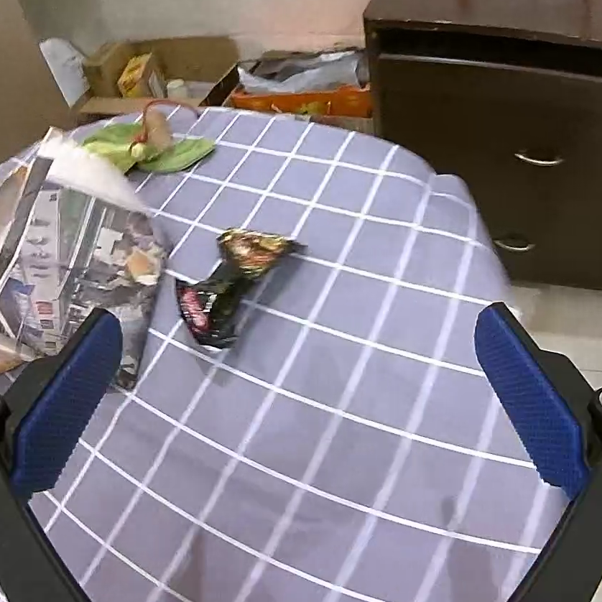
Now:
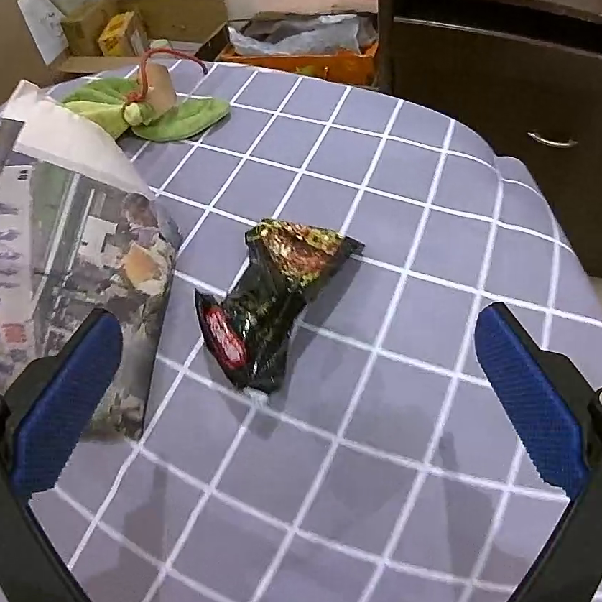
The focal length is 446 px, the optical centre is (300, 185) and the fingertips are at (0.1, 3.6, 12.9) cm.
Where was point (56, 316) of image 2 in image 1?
[76, 297]
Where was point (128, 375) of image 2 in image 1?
[127, 343]
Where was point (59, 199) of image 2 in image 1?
[80, 215]
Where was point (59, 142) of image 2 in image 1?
[80, 174]
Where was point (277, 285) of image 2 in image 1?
[236, 275]
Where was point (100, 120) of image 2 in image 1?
[113, 157]
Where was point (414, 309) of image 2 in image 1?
[342, 294]
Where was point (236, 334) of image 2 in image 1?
[202, 307]
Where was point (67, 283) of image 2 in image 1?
[85, 275]
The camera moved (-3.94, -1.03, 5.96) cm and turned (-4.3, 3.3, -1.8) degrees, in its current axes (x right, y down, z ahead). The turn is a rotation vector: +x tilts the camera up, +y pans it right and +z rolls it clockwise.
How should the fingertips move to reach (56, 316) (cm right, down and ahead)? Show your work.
Same point in image 1: (76, 297)
Lens distortion: large, but it has little effect on this depth
Corrected for the turn = (76, 297) rotated by (4.3, -3.3, 1.8) degrees = (44, 257)
Disparity in y = 257 - 316 = -59 px
Pixels from centre = 257 - 185 = 72 px
Depth = (focal length * move down - pixels from centre * move ahead) / disparity = (446 * (-1.03) - 72 * 5.96) / (-59) = (-459.38 - 429.12) / (-59) = -888.5 / (-59) = 15.1 cm
Right of the camera ~ -9.6 cm
Down from the camera ~ 5.2 cm
Offset = (right, down, depth) - fingertips = (-9.6, 5.2, 15.1) - (0.1, 3.6, 12.9) = (-9.7, 1.6, 2.2) cm
Would closing now pinch that exact spot? no
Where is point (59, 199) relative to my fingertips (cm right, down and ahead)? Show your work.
Same point in image 1: (80, 215)
Lens distortion: too large to triangulate
Depth by eye ~ 17.5 cm
Right of the camera ~ -10.5 cm
Down from the camera ~ 0.6 cm
Offset = (right, down, depth) - fingertips = (-10.5, 0.6, 17.5) - (0.1, 3.6, 12.9) = (-10.6, -3.0, 4.6) cm
Would closing now pinch that exact spot? no
